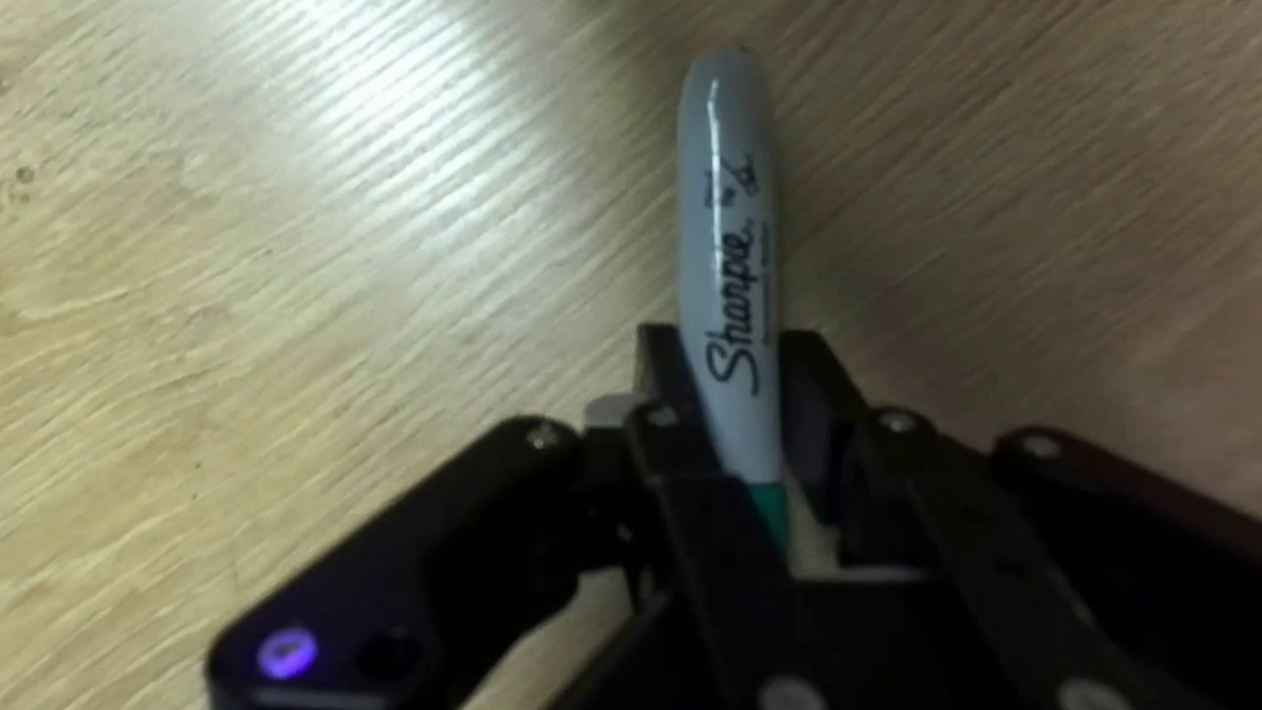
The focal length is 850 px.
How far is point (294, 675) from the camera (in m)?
0.079
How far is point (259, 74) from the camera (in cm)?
20.2
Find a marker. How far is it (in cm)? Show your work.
Location: (728, 224)
Edges: (679, 301), (776, 298)
Apparent size = √((776 − 679)² + (301 − 298)²) = 97 px
Physical size ≈ 1.8 cm
Distance = focal length × physical size ÷ apparent size = 850 × 1.8 ÷ 97 = 15.8 cm
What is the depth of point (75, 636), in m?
0.196
